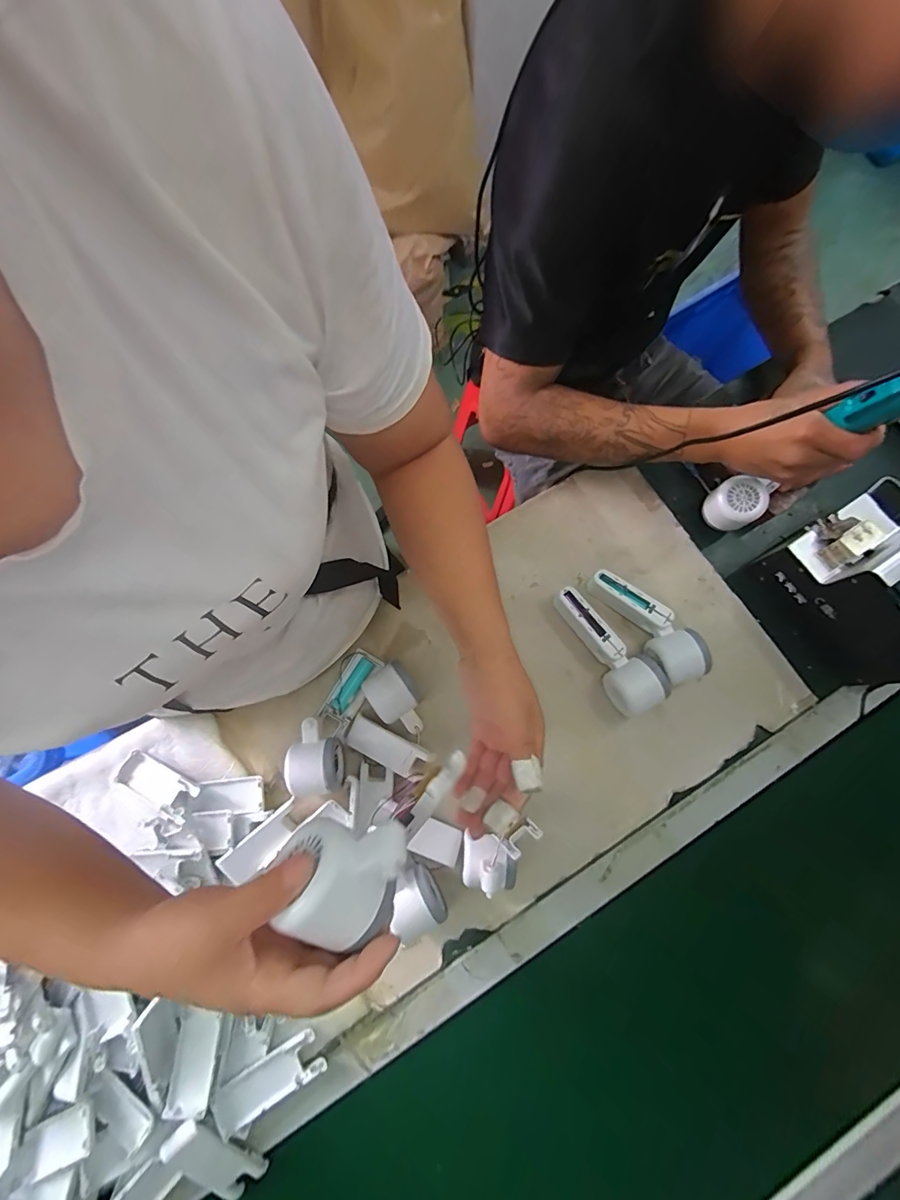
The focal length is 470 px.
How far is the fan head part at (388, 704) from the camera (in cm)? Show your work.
Edges: (374, 670), (419, 733)
True size ~ 8.9 cm
Size in pixels = sqrt((419 - 374)**2 + (733 - 670)**2) = 77 px
Depth = focal length * true size / size in pixels = 470 * 8.9 / 77 = 54.3 cm
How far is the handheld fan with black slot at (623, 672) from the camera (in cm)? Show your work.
Edges: (565, 587), (644, 713)
True size ~ 17.5 cm
Size in pixels = sqrt((644 - 565)**2 + (713 - 587)**2) = 149 px
Depth = focal length * true size / size in pixels = 470 * 17.5 / 149 = 55.2 cm
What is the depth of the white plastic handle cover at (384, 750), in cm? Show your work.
Edges: (348, 728), (427, 770)
True size ~ 10.2 cm
Size in pixels = sqrt((427 - 348)**2 + (770 - 728)**2) = 89 px
Depth = focal length * true size / size in pixels = 470 * 10.2 / 89 = 53.9 cm
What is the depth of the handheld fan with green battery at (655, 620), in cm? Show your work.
Edges: (607, 570), (697, 679)
True size ~ 16.9 cm
Size in pixels = sqrt((697 - 607)**2 + (679 - 570)**2) = 141 px
Depth = focal length * true size / size in pixels = 470 * 16.9 / 141 = 56.3 cm
